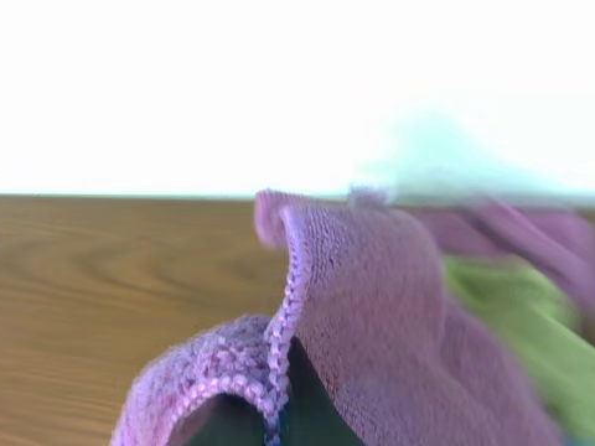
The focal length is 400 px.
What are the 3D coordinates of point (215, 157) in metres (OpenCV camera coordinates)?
(-0.101, -0.080, 0.485)

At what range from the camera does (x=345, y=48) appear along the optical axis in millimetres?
361

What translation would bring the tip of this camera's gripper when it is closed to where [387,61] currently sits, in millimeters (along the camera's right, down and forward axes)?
(88, -180, 273)

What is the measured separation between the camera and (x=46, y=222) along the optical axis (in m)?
0.525

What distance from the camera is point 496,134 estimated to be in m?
0.424

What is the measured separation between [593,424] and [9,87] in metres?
0.642

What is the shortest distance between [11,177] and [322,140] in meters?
0.454

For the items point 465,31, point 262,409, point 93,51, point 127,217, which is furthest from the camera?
point 127,217

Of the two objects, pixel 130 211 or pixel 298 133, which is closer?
pixel 298 133

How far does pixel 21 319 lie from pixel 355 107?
1.463 ft

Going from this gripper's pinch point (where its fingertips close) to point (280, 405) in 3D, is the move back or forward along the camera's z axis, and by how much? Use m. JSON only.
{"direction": "back", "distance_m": 0.031}

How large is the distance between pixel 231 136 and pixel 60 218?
27.6cm

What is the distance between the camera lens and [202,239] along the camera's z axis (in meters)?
0.497

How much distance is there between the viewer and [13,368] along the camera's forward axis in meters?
0.413

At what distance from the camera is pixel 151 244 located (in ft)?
1.627

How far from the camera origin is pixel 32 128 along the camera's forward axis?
47.2 centimetres

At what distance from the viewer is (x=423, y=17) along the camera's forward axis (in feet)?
1.099

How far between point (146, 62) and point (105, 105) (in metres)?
0.085

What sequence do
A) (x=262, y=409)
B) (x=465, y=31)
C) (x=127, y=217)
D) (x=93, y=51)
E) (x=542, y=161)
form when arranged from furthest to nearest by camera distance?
1. (x=127, y=217)
2. (x=542, y=161)
3. (x=93, y=51)
4. (x=465, y=31)
5. (x=262, y=409)

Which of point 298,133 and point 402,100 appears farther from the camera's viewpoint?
point 298,133

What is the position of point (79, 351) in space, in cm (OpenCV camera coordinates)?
(-23.8, 14.1, 42.2)

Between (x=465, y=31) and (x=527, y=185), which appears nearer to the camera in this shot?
(x=465, y=31)

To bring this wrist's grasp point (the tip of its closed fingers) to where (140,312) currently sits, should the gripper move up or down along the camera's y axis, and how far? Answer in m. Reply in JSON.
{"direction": "down", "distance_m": 0.068}

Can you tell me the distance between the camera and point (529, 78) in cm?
37.0

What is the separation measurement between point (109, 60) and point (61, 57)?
0.054 meters

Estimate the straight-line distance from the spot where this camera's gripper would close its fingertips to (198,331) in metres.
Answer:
0.360

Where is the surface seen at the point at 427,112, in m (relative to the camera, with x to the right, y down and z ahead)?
(0.128, -0.110, 0.409)
